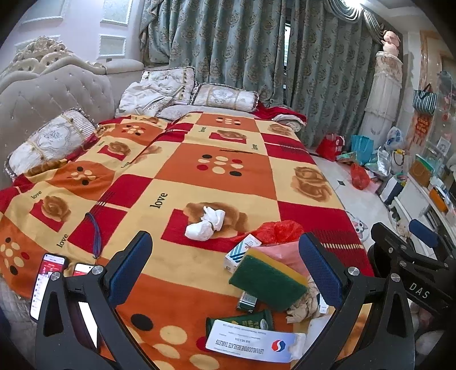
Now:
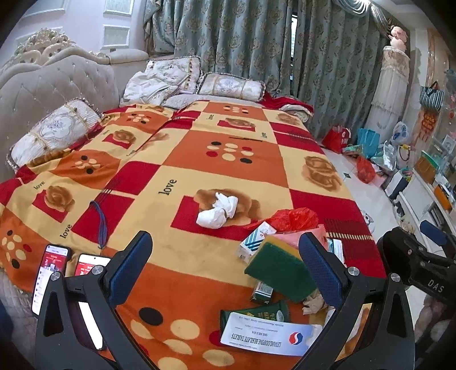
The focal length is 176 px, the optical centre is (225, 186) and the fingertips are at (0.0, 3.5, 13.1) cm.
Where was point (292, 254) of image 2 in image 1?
[273, 266]
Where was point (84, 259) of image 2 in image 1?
[80, 268]
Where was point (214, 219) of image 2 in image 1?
[201, 232]
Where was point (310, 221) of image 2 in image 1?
[296, 233]
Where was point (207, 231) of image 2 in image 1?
[195, 243]
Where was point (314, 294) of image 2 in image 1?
[297, 304]
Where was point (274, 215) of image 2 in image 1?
[260, 227]
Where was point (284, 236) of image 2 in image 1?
[267, 249]
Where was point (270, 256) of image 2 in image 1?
[252, 268]
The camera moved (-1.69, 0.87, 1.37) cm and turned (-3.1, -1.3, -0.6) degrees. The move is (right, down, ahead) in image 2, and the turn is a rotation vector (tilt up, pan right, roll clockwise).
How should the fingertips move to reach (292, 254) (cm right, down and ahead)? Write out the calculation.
Same point in image 1: (273, 266)
Lens distortion: too large to triangulate
Estimated depth ≈ 18.9 cm
Right of the camera ≈ 8.0 cm
Down from the camera ≈ 8.2 cm
From the fingertips = (right, down, depth) − fingertips = (8.0, 8.2, 18.9) − (0.0, 3.5, 13.1) = (8.0, 4.7, 5.8) cm
Between the fingers? no
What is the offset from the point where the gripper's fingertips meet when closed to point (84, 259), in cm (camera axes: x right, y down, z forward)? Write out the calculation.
Same point in image 1: (80, 268)
Lens distortion: too large to triangulate
Estimated depth ≈ 20.5 cm
Right of the camera ≈ -23.8 cm
Down from the camera ≈ 12.3 cm
From the fingertips = (right, down, depth) − fingertips = (-23.8, 12.3, 20.5) − (0.0, 3.5, 13.1) = (-23.8, 8.8, 7.4) cm
Between the fingers? no
